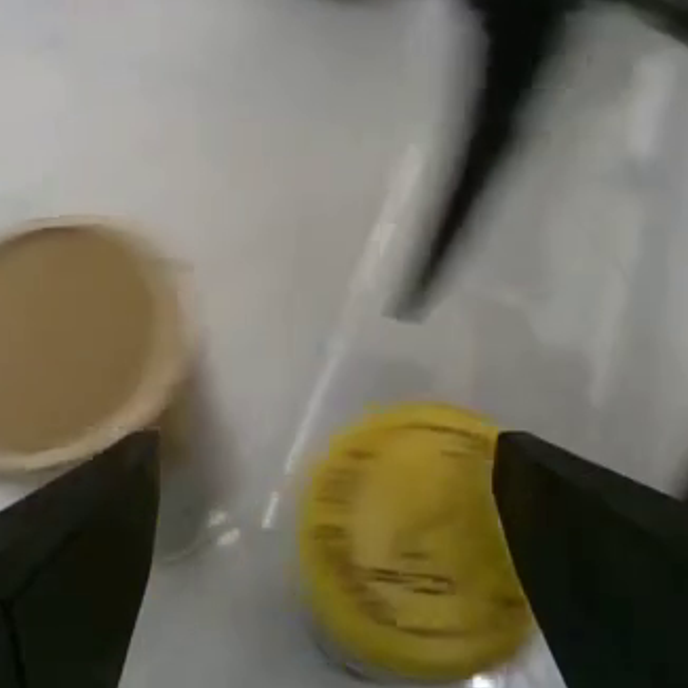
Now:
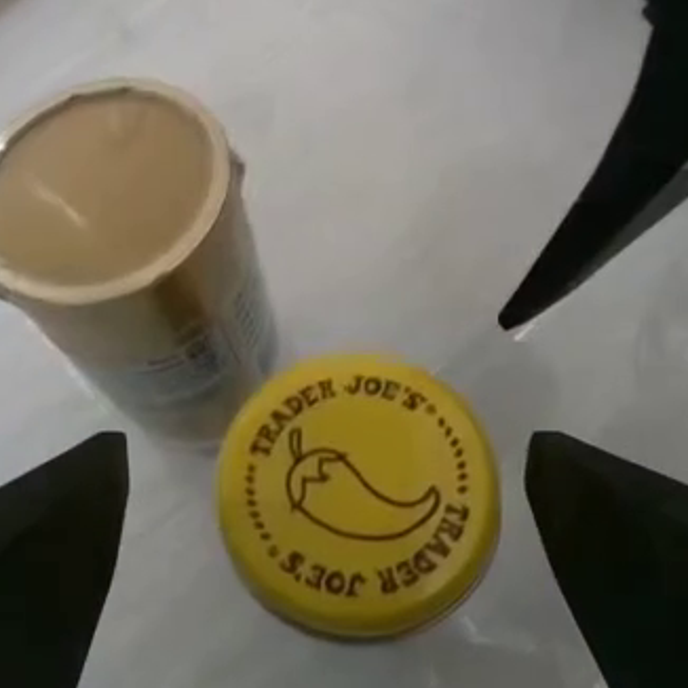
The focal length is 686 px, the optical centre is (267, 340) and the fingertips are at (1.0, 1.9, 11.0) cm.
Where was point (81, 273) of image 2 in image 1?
[55, 433]
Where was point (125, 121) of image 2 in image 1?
[51, 263]
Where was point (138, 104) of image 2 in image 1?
[58, 242]
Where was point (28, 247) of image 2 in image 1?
out of view
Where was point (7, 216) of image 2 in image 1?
out of view
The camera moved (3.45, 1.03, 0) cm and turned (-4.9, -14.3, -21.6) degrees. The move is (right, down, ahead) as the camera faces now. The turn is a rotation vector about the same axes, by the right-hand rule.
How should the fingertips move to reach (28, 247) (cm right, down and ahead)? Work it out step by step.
In image 1: out of view, so can't triangulate
Estimated depth: about 13.4 cm
Right of the camera = (x - centre x) * depth / focal length = (28 - 267) * 13.4 / 686 = -4.7 cm
Down from the camera = (y - centre y) * depth / focal length = (247 - 340) * 13.4 / 686 = -1.8 cm
From the fingertips = (right, down, depth) - fingertips = (-4.7, -1.8, 13.4) - (1.0, 1.9, 11.0) = (-5.7, -3.7, 2.4) cm
Would the fingertips close on that exact spot? no
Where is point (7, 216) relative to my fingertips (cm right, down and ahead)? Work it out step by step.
In image 1: out of view, so can't triangulate
Estimated depth: about 13.9 cm
Right of the camera = (x - centre x) * depth / focal length = (7 - 267) * 13.9 / 686 = -5.3 cm
Down from the camera = (y - centre y) * depth / focal length = (216 - 340) * 13.9 / 686 = -2.5 cm
From the fingertips = (right, down, depth) - fingertips = (-5.3, -2.5, 13.9) - (1.0, 1.9, 11.0) = (-6.3, -4.4, 2.9) cm
Would the fingertips close on that exact spot? no
